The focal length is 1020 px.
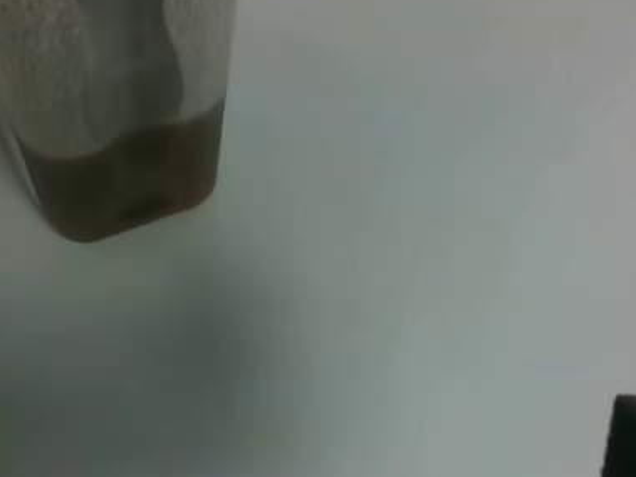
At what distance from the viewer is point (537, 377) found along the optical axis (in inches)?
8.57

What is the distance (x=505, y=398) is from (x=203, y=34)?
10.8 centimetres

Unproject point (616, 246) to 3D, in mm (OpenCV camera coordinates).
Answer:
(66, 2, 230)

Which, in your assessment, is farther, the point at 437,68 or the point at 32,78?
the point at 437,68

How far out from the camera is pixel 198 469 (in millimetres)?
202

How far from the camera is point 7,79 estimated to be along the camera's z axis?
141 millimetres

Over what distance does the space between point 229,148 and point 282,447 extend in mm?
66

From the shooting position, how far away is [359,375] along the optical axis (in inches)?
8.37

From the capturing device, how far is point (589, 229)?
23.0cm

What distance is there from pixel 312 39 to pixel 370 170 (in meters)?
0.03

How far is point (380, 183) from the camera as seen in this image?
0.745ft

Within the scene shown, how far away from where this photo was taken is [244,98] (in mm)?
229

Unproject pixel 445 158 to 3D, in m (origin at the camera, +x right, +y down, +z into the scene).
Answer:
(0.029, -0.018, 0.231)

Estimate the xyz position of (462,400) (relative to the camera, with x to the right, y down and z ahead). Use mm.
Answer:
(30, 34, 214)

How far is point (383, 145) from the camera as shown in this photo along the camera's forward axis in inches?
9.07

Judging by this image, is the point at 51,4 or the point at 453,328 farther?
the point at 453,328

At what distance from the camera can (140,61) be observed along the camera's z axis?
14.6cm

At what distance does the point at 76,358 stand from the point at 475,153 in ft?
0.32

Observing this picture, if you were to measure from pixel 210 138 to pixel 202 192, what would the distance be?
0.089 ft

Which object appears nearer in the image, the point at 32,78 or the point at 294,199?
the point at 32,78

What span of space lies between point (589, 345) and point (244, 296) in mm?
74
